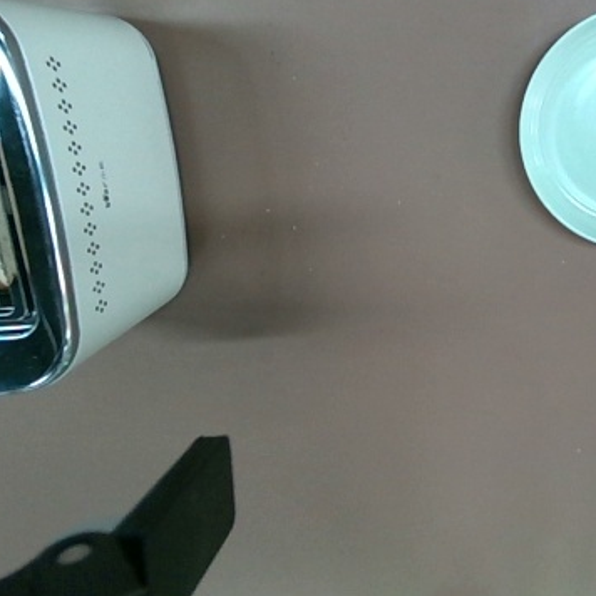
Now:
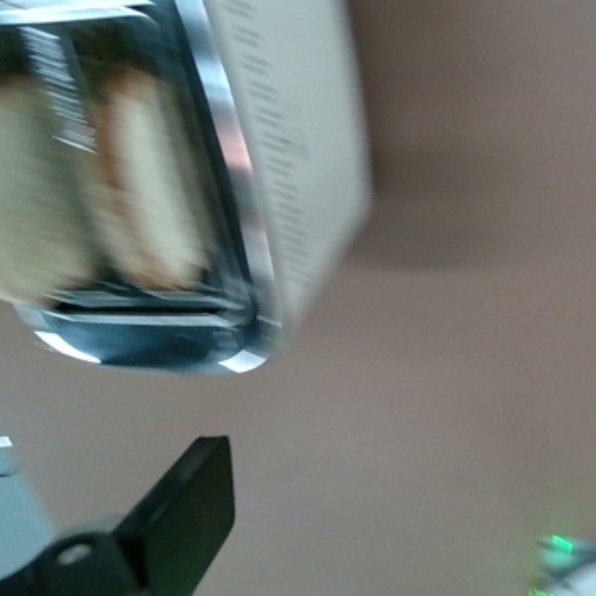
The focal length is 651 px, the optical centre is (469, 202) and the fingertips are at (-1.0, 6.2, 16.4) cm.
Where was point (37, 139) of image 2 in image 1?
out of view
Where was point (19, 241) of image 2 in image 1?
out of view
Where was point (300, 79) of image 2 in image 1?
[109, 146]
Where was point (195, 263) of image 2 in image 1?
out of view
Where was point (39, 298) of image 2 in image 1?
out of view
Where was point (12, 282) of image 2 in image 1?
out of view
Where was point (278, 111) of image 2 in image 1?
[82, 162]
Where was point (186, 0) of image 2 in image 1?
[9, 73]
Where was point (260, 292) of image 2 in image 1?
[49, 306]
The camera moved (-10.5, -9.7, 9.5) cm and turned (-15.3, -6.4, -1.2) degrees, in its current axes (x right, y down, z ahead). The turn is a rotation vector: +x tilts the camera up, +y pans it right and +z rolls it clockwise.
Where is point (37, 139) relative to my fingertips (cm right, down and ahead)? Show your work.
Match in image 1: out of view, so can't triangulate
Depth by eye: about 30.3 cm
Right of the camera: about -20.3 cm
Down from the camera: about -3.0 cm
From the fingertips = (right, down, depth) - fingertips = (-20.3, -3.0, 30.3) - (-1.0, 6.2, 16.4) = (-19.3, -9.2, 13.9) cm
If I closed now, would that point be between the fingertips? no
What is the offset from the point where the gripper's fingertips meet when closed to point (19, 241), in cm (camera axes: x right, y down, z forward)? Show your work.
Match in image 1: out of view, so can't triangulate
Depth by eye: about 30.0 cm
Right of the camera: about -21.0 cm
Down from the camera: about 1.8 cm
From the fingertips = (right, down, depth) - fingertips = (-21.0, 1.8, 30.0) - (-1.0, 6.2, 16.4) = (-20.0, -4.4, 13.6) cm
If I closed now, would that point be between the fingertips? no
